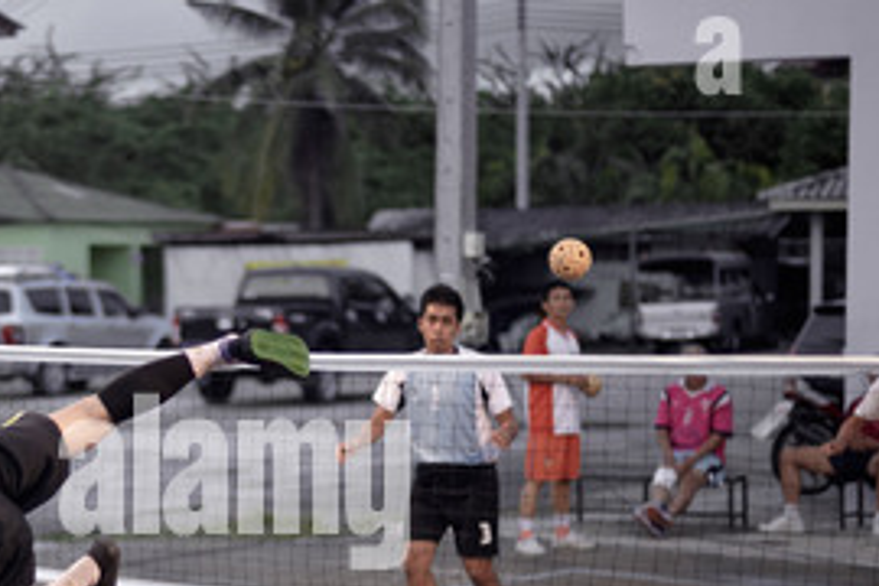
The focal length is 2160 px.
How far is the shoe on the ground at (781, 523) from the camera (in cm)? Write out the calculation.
Edges: (759, 527), (804, 527)
Actual size ≈ 37.6 cm
Size in the image = 804 − 759 = 45 px
Depth = focal length × actual size ÷ size in the image = 2160 × 37.6 ÷ 45 = 1804.8 cm
